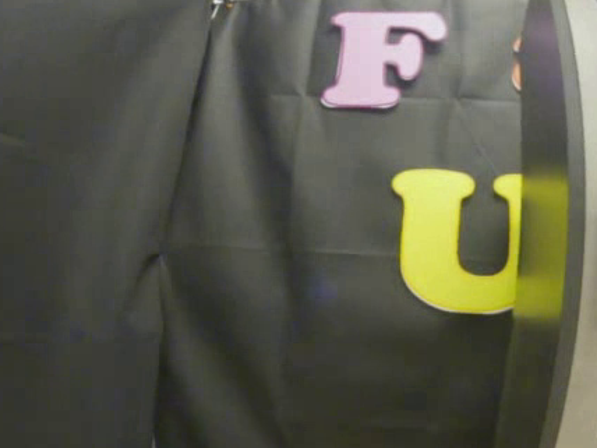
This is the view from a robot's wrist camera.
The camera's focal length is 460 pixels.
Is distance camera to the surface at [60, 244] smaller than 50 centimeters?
No
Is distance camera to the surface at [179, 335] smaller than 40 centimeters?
No
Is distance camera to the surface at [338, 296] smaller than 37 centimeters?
No
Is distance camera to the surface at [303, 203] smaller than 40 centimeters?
No
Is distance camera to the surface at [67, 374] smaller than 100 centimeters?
Yes
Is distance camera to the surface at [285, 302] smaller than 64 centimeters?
No
